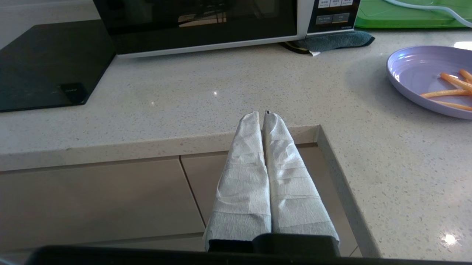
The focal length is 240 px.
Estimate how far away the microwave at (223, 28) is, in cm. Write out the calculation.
Real size ≈ 47.4 cm
Opposite edges: (106, 28), (353, 28)
Size in pixels = 353 - 106 = 247 px
Distance from the camera = focal length · real size / size in pixels = 240 · 47.4 / 247 = 46.1 cm
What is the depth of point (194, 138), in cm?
33.5
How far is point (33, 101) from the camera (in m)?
0.424
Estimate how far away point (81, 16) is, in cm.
75.1
